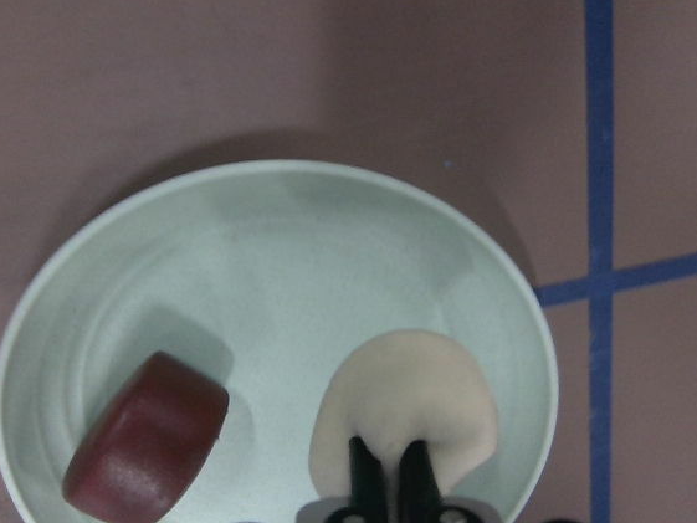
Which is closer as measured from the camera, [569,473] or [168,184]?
[168,184]

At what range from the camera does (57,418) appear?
208 millimetres

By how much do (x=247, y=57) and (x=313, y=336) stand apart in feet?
0.33

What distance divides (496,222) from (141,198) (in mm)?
124

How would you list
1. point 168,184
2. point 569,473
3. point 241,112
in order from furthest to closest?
point 569,473, point 241,112, point 168,184

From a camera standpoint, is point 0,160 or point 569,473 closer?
point 0,160

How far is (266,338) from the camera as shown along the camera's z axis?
0.21 metres

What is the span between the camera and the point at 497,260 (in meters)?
0.19

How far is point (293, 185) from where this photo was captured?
18.1 centimetres

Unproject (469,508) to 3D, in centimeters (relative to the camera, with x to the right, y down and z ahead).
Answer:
(2.5, 5.1, 11.9)

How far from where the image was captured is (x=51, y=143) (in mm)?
184

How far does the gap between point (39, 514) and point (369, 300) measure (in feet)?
0.47

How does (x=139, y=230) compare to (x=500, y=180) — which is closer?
(x=139, y=230)

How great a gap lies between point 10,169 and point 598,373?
23.5 cm

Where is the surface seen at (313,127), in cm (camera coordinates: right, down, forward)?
(-1.2, -4.5, 19.3)

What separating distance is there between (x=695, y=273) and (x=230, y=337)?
0.18 m

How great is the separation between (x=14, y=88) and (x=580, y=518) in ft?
0.95

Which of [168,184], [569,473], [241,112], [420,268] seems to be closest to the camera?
[168,184]

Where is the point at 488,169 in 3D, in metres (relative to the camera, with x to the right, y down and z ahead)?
(0.050, -0.033, 0.205)

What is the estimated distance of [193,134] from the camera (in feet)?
0.62

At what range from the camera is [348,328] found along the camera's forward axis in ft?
0.71

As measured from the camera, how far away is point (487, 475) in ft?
0.77

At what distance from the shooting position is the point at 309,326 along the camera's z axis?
214mm
